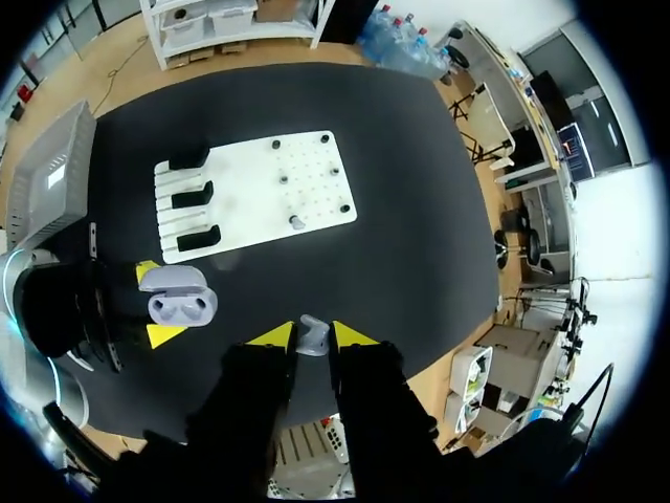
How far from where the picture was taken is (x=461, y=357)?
3.820 ft

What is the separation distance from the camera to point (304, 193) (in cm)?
31.8

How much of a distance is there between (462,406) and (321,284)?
1.60 metres

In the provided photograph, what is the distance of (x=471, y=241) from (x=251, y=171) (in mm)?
468

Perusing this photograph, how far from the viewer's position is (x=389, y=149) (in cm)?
37.2

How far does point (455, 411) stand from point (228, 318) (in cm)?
174.8

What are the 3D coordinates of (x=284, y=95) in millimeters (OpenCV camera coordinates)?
(-66, -265, 327)

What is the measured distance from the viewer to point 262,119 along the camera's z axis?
31.4cm

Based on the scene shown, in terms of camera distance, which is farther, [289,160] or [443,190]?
[443,190]

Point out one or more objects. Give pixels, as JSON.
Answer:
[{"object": "earbud", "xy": [311, 335]}]

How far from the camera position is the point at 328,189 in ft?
1.08

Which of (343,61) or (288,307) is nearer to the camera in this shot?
(288,307)

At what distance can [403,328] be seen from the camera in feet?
1.17

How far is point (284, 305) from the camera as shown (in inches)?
12.10

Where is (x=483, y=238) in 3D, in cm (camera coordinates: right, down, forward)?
(39.3, -1.5, 43.5)

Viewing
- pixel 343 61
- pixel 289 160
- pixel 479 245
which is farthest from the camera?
pixel 343 61

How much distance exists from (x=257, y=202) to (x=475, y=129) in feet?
4.88

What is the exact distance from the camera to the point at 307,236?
32.1 centimetres
